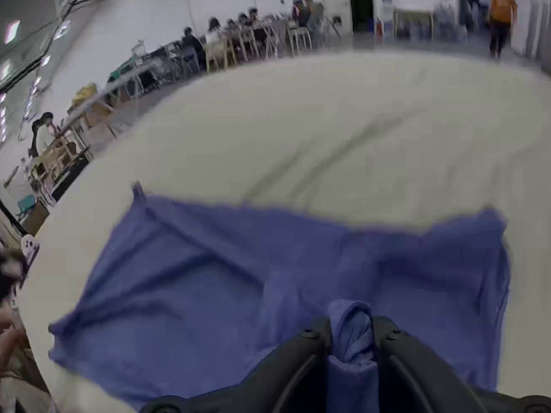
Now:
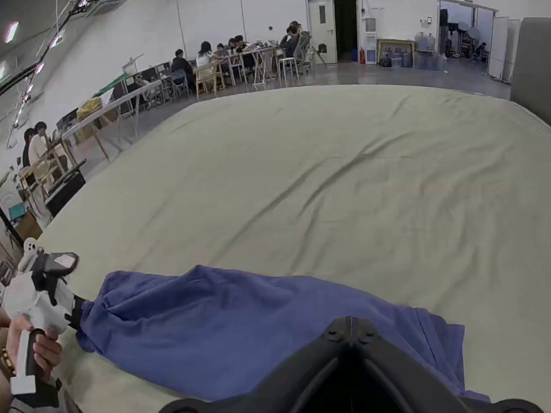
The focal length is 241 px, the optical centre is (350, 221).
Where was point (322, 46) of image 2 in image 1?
[336, 18]
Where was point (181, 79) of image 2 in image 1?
[191, 56]
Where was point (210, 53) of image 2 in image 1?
[220, 29]
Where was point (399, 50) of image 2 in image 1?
[417, 20]
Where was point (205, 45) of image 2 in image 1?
[214, 21]
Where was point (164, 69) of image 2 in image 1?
[174, 48]
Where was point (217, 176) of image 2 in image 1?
[200, 158]
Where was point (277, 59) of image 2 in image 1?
[290, 31]
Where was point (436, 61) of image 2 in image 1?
[455, 32]
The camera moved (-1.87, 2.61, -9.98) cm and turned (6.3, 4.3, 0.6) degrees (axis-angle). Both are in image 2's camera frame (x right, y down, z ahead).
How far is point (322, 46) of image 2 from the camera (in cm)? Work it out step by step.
Same point in image 1: (336, 18)
Lens distortion: too large to triangulate
Depth by eye ≈ 552.7 cm
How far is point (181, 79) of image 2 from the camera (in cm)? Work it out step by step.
Same point in image 1: (191, 56)
Lens distortion: too large to triangulate
Depth by eye ≈ 402.7 cm
